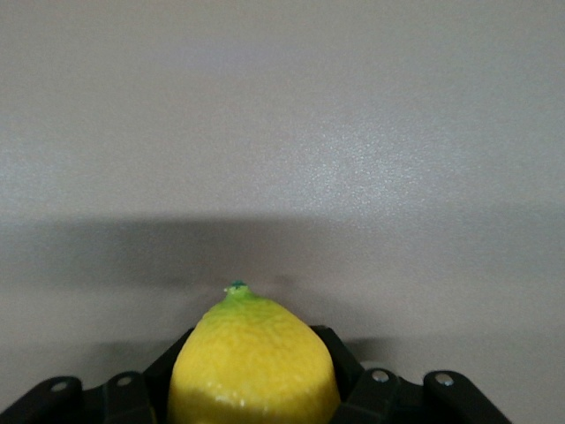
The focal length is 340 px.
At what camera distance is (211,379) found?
0.103 m

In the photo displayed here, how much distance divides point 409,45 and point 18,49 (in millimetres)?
172

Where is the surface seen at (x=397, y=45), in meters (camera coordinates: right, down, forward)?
(0.050, -0.074, 0.150)

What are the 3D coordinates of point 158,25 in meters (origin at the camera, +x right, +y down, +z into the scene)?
(-0.056, -0.083, 0.150)

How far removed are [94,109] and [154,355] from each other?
0.112 m

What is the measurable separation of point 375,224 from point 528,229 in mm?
69

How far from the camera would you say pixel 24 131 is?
0.150 meters

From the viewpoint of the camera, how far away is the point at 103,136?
0.150m

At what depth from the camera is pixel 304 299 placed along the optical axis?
0.497ft

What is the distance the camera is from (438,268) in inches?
5.96

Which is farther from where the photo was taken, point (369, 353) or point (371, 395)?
point (369, 353)

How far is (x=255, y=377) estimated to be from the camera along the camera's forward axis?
0.335ft

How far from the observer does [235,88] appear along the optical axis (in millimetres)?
150

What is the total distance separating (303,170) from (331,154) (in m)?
0.014

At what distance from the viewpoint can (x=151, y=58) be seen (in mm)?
150

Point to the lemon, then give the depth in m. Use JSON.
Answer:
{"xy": [254, 364], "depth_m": 0.105}
